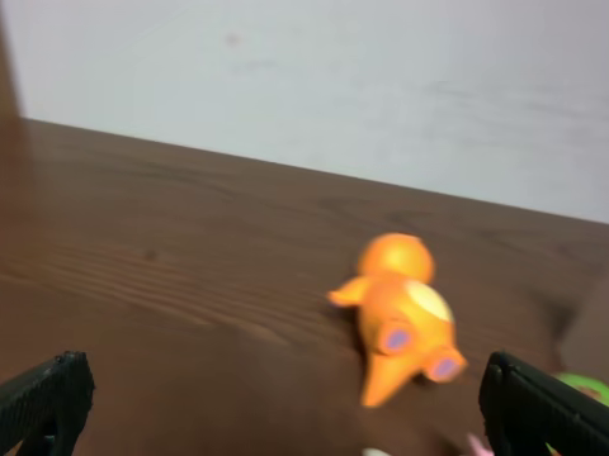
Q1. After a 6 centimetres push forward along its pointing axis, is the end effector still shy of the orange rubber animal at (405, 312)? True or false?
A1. true

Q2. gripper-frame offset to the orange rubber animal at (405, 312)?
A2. right: 0.084 metres / down: 0.098 metres / forward: 0.151 metres

